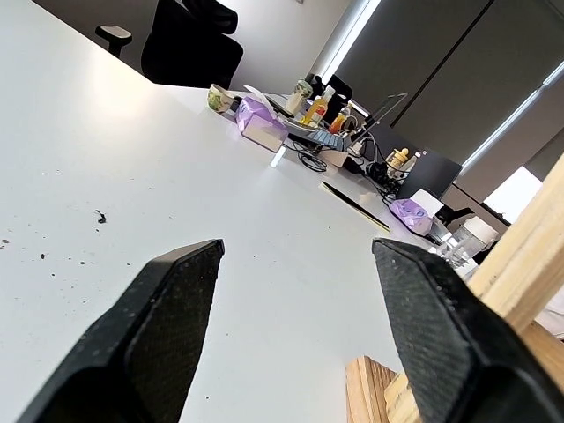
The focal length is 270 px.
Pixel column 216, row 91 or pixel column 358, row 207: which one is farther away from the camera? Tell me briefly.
Pixel column 358, row 207.
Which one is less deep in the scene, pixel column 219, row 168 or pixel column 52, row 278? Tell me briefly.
pixel column 52, row 278
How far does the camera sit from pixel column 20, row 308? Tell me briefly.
Estimated at 13.8 centimetres.
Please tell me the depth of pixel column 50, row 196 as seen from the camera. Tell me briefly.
19.8 centimetres or so.
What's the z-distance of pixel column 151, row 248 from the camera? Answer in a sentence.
It's roughly 21.6 centimetres from the lens.
